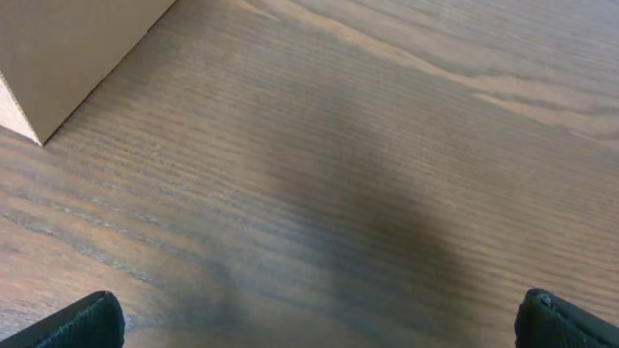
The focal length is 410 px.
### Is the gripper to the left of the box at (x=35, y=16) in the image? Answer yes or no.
No

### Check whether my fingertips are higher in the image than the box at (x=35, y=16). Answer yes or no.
No.

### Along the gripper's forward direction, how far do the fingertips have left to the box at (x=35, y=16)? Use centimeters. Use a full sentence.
The forward offset of the box at (x=35, y=16) from the gripper's fingertips along the gripper's axis is 8.9 cm.

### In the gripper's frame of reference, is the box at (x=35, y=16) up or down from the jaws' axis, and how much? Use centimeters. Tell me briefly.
It's 6.2 cm up in the gripper's frame.

